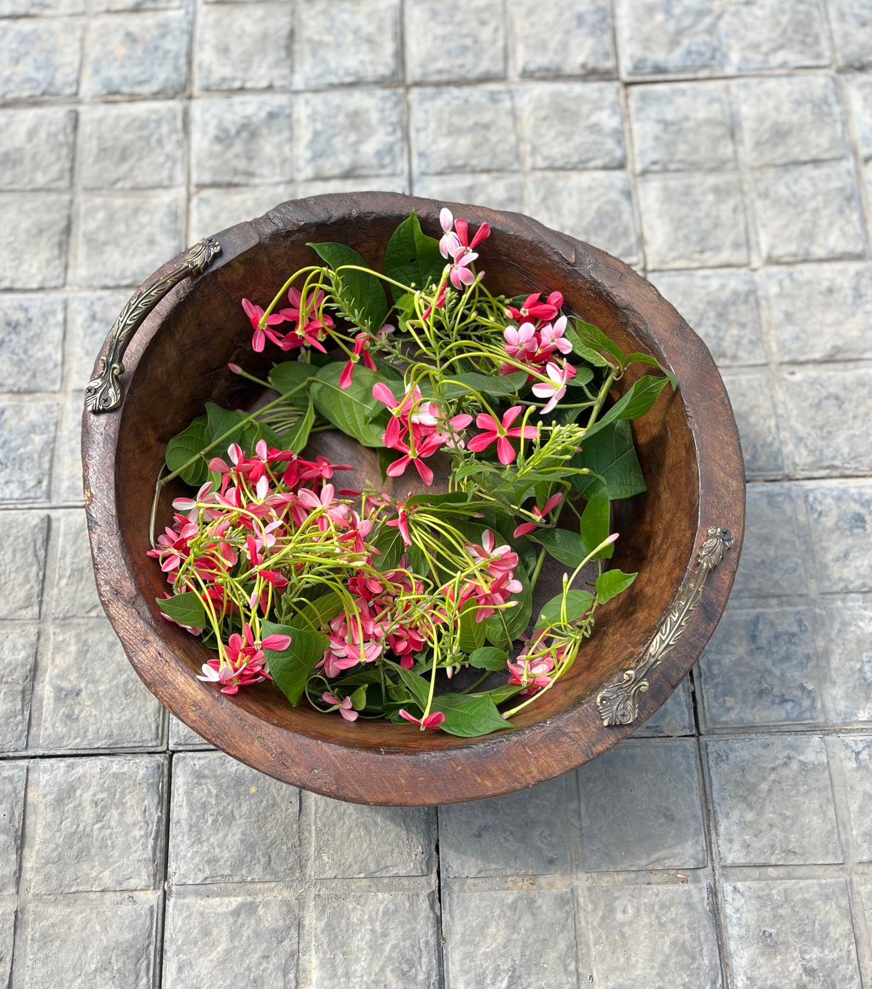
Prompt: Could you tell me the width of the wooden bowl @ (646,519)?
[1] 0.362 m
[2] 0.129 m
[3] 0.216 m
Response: [1]

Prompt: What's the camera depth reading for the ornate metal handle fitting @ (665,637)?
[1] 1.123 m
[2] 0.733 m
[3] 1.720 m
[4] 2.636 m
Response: [2]

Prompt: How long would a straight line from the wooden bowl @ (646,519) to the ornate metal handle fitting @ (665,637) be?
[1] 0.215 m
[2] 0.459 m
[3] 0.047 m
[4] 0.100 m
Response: [4]

